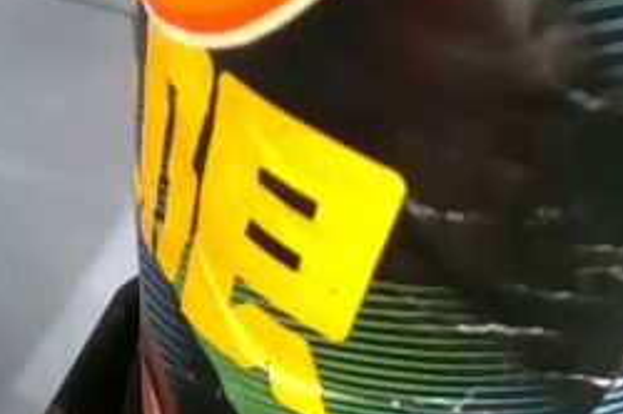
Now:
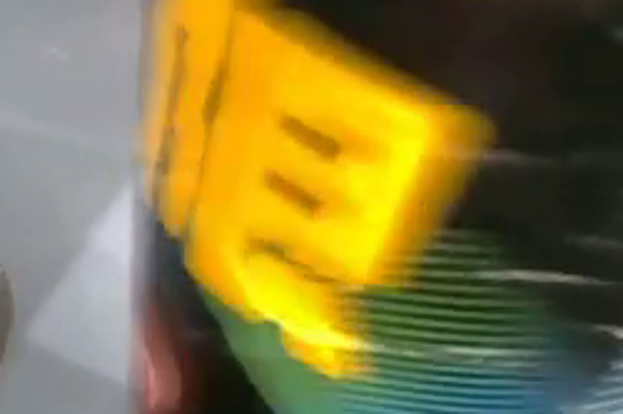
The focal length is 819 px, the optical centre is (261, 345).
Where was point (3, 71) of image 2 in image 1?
[2, 123]
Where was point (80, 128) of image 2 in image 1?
[74, 176]
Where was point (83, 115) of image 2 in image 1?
[77, 164]
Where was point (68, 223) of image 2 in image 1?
[61, 268]
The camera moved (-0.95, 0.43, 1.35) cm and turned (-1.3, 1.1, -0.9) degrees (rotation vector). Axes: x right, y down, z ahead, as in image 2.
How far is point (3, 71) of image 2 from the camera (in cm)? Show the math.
Match in image 1: (2, 123)
Lens distortion: small
Without the rotation = (2, 123) rotated by (1.3, -1.1, 0.9) degrees = (-13, 97)
Disparity in y = 97 - 71 = 26 px
Pixels from centre = 97 - 345 = -248 px
Depth = (focal length * move down - pixels from centre * move ahead) / disparity = (819 * 0.43 - (-248) * 1.35) / 26 = (352.17 - (-334.8)) / 26 = 686.97 / 26 = 26.4 cm
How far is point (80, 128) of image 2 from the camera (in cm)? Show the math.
Match in image 1: (74, 176)
Lens distortion: small
Without the rotation = (74, 176) rotated by (1.3, -1.1, 0.9) degrees = (59, 153)
Disparity in y = 153 - 128 = 25 px
Pixels from centre = 153 - 345 = -192 px
Depth = (focal length * move down - pixels from centre * move ahead) / disparity = (819 * 0.43 - (-192) * 1.35) / 25 = (352.17 - (-259.2)) / 25 = 611.37 / 25 = 24.5 cm
